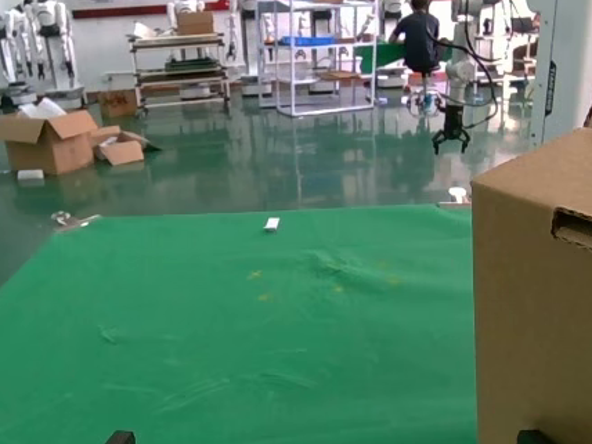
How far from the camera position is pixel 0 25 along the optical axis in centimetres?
524.5

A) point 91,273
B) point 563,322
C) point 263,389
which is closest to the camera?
point 563,322

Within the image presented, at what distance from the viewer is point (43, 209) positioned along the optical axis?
123.21 inches

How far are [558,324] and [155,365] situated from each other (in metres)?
0.468

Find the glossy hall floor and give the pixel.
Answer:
(198, 158)

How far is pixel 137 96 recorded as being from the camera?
549.5cm

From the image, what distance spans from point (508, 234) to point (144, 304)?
567 millimetres

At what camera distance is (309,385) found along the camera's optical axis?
0.523 meters

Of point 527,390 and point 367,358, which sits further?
point 367,358

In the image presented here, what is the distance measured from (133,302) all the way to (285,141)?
3658 millimetres

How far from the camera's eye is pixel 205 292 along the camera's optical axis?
70.5 cm

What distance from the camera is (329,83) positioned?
558.7 cm

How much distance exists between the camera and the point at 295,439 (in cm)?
45.9

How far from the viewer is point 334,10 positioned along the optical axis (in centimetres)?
517.1

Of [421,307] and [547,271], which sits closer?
[547,271]

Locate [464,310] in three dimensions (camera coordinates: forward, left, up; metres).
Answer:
(0.631, -0.194, -0.102)

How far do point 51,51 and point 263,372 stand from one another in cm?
589.1

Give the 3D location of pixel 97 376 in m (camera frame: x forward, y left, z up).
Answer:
(0.551, 0.202, -0.157)
